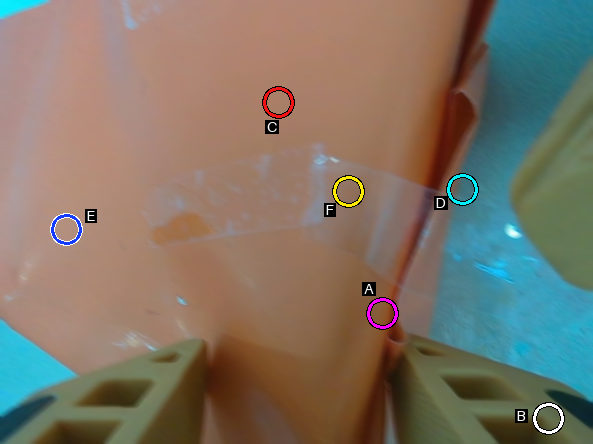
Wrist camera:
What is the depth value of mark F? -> about 8 cm
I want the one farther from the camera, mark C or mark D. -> mark D
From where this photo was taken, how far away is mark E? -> about 13 cm
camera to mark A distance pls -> about 7 cm
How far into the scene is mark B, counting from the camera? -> about 6 cm
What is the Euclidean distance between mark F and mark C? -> about 3 cm
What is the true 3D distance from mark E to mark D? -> about 15 cm
